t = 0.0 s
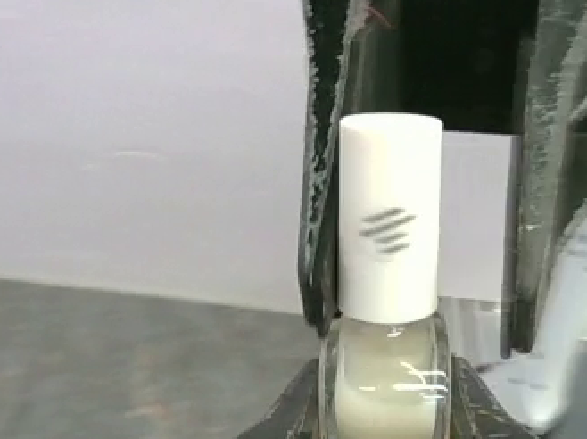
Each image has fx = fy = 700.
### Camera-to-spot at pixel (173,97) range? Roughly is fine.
That's 81 centimeters.

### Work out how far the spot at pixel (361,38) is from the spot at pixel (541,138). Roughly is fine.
approx 4 centimeters

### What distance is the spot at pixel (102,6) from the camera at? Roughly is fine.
Approximately 76 centimeters.

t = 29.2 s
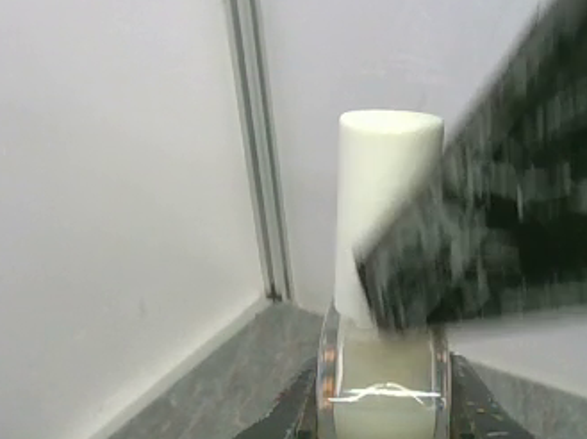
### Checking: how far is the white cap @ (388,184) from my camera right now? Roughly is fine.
10 centimeters or so.

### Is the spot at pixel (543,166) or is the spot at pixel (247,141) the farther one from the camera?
It's the spot at pixel (247,141).

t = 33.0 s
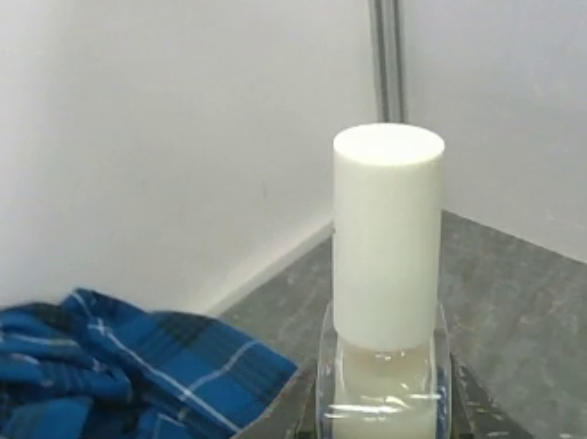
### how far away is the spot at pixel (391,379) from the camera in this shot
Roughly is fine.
Around 10 centimeters.

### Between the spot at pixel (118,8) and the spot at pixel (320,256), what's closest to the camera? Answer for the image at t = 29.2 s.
The spot at pixel (118,8) is closer.

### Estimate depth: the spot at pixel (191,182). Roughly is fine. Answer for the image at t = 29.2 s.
That's 83 centimeters.

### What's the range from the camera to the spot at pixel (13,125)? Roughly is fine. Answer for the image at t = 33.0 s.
The spot at pixel (13,125) sits about 60 centimeters away.

